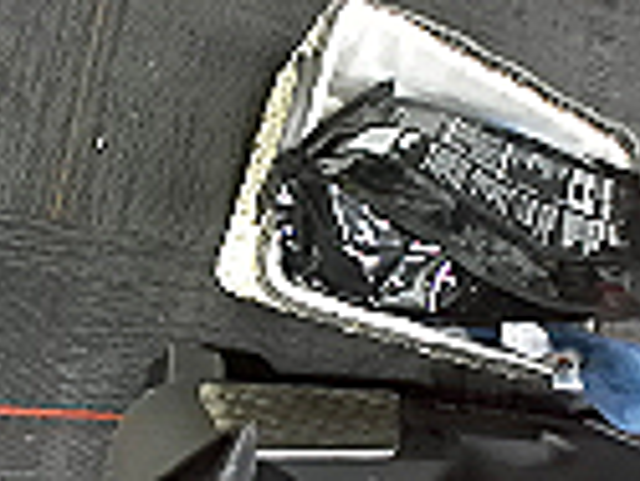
Prompt: Camera-to-point (64, 197) range? Reply in plain English.
Response: From where the picture was taken, point (64, 197) is about 46.9 centimetres away.

Prompt: distance from camera to point (53, 202)? Reply in plain English.
Response: Measured from the camera, point (53, 202) is 46.6 centimetres away.

Prompt: How far away does point (186, 28) sit from the point where this was shot? Reply in plain English.
Response: From where the picture was taken, point (186, 28) is about 53.2 centimetres away.

Prompt: Can you tell how far point (12, 227) is from the camera? Reply in plain English.
Response: Point (12, 227) lies at roughly 45.0 centimetres from the camera.

Prompt: Guess how far point (28, 115) is from the lens. Reply in plain English.
Response: The camera sees point (28, 115) at a depth of 46.5 centimetres.

